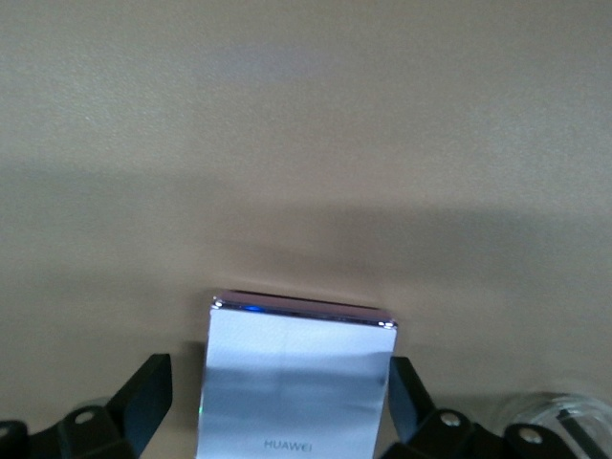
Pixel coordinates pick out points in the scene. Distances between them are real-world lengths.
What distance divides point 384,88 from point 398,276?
77 mm

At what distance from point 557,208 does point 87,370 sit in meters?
0.216

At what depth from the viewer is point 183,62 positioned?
14.3 centimetres

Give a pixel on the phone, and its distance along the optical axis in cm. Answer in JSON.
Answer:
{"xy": [296, 382], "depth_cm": 15.0}

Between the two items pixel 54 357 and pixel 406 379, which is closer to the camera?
pixel 406 379

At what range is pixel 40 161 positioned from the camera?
0.148 metres

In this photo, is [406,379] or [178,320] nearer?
[406,379]

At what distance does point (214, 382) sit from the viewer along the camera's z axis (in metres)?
0.149

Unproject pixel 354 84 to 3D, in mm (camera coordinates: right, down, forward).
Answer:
(18, -58, 145)

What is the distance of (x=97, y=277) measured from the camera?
15.6 centimetres

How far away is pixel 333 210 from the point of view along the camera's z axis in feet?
0.503

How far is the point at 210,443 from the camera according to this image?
15.3cm

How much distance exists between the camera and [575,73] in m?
0.146

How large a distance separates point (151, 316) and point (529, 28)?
7.61 inches

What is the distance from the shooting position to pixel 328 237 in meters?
0.155

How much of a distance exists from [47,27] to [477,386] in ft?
0.764

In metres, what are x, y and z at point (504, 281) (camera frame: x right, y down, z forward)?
(0.085, 0.022, 0.159)
